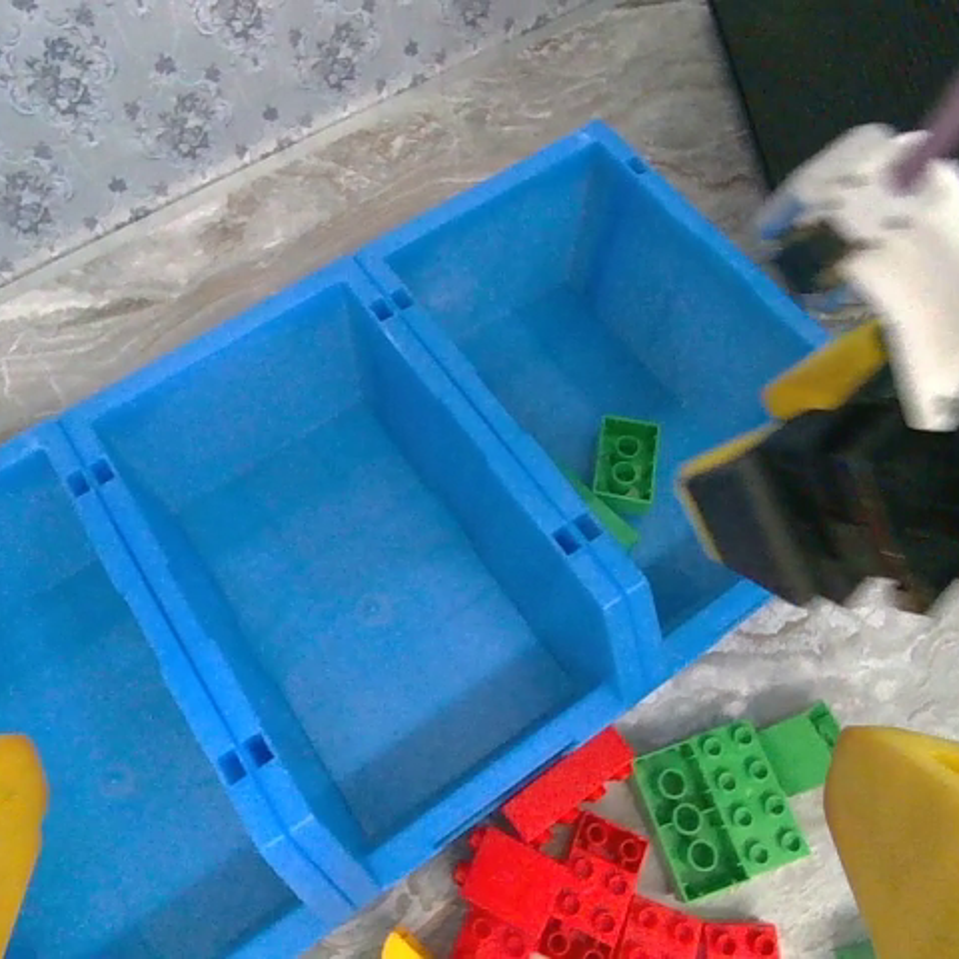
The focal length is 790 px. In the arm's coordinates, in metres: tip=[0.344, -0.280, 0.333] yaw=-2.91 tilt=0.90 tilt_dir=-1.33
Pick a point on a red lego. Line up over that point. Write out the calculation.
Red lego: at (576, 780)
Spot straight below the gripper: (438, 834)
Offset right in the picture ≈ 0.062 m
Offset up in the picture ≈ 0.023 m
Picture right, in the arm's axes = (cos(yaw), sin(yaw)) = (cos(-2.91), sin(-2.91)) = (-0.973, -0.230)
Picture up, in the arm's axes = (-sin(yaw), cos(yaw)) = (0.230, -0.973)
Move = offset right × picture right + offset up × picture up = 0.062 × (-0.973, -0.230) + 0.023 × (0.230, -0.973) = (-0.055, -0.037) m
Target = tip + move = (0.344, -0.280) + (-0.055, -0.037) = (0.289, -0.317) m
Distance to move = √((-0.055)² + (-0.037)²) = 0.066 m
Lined up already (within 0.02 m)? 0.066 ≥ 0.02, so no
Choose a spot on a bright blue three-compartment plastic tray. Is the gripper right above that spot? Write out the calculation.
Bright blue three-compartment plastic tray: at (292, 598)
Spot straight below the gripper: (438, 834)
Offset right in the picture ≈ -0.077 m
Offset up in the picture ≈ 0.116 m
Picture right, in the arm's axes = (cos(yaw), sin(yaw)) = (cos(-2.91), sin(-2.91)) = (-0.973, -0.230)
Picture up, in the arm's axes = (-sin(yaw), cos(yaw)) = (0.230, -0.973)
Move = offset right × picture right + offset up × picture up = -0.077 × (-0.973, -0.230) + 0.116 × (0.230, -0.973) = (0.102, -0.095) m
Target = tip + move = (0.344, -0.280) + (0.102, -0.095) = (0.446, -0.375) m
Distance to move = √(0.102² + (-0.095)²) = 0.139 m
Lined up (within 0.02 m)? 0.139 ≥ 0.02, so no
